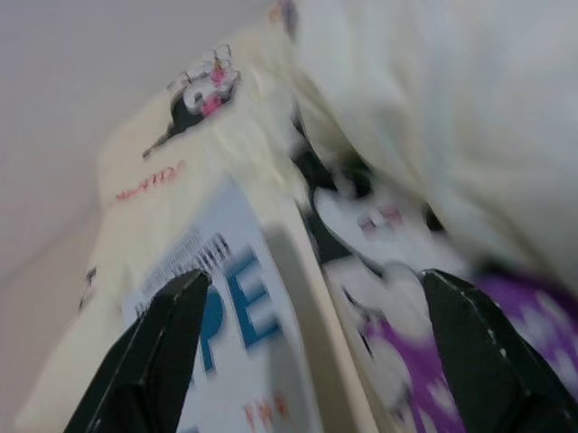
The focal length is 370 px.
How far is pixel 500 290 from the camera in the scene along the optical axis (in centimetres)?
11.4

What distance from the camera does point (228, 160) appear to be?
27.7 centimetres

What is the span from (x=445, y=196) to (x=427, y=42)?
0.043 m

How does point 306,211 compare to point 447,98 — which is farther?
point 306,211

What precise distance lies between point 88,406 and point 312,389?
0.259ft

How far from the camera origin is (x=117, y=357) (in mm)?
72

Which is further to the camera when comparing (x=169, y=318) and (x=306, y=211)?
(x=306, y=211)

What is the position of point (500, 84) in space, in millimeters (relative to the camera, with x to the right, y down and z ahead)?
(45, -28, 78)

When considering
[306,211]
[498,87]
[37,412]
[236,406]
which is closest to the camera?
[498,87]

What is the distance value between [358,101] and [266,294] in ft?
0.269

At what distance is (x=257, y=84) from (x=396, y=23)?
0.220 meters

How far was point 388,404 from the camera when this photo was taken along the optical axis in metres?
0.131

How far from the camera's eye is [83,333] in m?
0.254

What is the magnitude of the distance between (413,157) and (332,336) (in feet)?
0.243

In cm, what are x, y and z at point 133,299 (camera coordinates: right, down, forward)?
(-10.1, 5.3, 23.5)

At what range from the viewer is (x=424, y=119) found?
0.098 metres

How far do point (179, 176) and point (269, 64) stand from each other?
123 mm

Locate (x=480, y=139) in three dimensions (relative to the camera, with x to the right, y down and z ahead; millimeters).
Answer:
(45, -18, 86)

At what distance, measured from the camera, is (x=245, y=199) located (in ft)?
0.586

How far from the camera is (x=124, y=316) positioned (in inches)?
9.29

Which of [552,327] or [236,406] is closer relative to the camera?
[552,327]

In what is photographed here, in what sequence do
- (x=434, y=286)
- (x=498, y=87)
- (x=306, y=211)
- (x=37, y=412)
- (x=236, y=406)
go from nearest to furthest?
1. (x=498, y=87)
2. (x=434, y=286)
3. (x=236, y=406)
4. (x=306, y=211)
5. (x=37, y=412)

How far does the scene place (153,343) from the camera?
0.247ft
